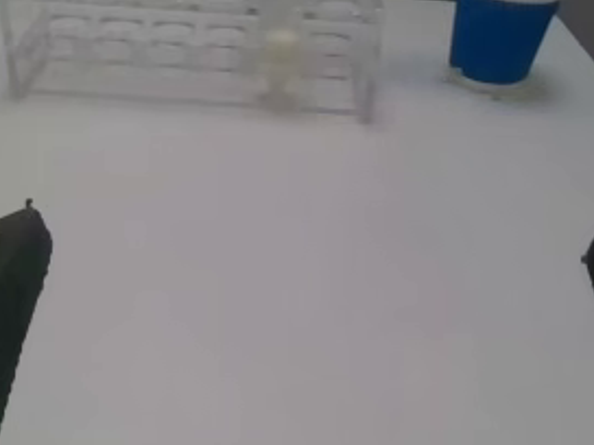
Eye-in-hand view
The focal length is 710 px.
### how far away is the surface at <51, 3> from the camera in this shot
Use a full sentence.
The distance between the camera and the surface at <51, 3> comes out to 45 centimetres.

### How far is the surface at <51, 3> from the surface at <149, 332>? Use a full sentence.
The distance separating the surface at <51, 3> and the surface at <149, 332> is roughly 25 centimetres.

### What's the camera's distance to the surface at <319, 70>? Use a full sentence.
Along the camera's viewing axis, the surface at <319, 70> is 51 centimetres out.

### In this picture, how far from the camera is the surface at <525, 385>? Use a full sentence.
Relative to the camera, the surface at <525, 385> sits at a depth of 30 centimetres.

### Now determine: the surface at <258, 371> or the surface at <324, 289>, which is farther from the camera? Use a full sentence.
Looking at the surface at <258, 371> and the surface at <324, 289>, the one further back is the surface at <324, 289>.

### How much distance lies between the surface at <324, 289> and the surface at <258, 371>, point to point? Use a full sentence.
The distance from the surface at <324, 289> to the surface at <258, 371> is 6 centimetres.

